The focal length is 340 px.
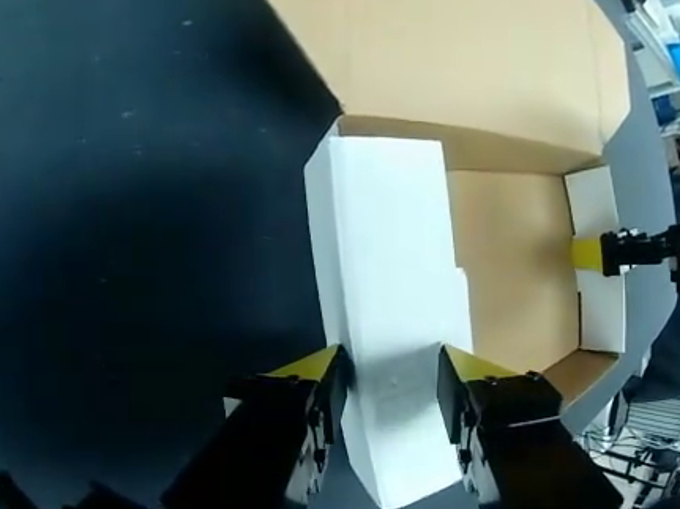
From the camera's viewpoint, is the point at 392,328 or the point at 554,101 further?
the point at 554,101

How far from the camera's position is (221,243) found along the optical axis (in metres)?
0.126

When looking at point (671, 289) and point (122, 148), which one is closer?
point (122, 148)

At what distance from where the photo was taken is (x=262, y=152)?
0.132 metres

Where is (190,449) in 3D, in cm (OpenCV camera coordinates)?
(-6.8, 8.4, 11.5)

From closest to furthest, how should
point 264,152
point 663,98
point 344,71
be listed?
point 344,71
point 264,152
point 663,98

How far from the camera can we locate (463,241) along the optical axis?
168mm

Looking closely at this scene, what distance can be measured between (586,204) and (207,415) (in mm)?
268

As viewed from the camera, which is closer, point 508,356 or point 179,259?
point 179,259

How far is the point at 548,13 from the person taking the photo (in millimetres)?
128

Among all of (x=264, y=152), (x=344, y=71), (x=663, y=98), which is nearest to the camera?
(x=344, y=71)

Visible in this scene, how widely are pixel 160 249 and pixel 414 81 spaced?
118 mm

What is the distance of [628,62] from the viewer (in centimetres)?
33.3

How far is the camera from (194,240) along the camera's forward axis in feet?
0.399

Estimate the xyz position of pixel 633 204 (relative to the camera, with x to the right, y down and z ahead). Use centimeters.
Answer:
(33.5, -5.4, 26.9)

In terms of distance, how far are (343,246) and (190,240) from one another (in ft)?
0.204

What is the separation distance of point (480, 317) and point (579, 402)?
16.8cm

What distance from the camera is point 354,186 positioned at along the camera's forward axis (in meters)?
0.105

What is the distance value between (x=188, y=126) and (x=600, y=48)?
264mm

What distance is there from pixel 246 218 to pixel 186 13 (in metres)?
0.108

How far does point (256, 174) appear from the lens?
13.1 cm

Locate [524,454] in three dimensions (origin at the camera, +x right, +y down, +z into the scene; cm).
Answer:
(3.8, 4.5, 5.5)

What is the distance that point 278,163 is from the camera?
134mm
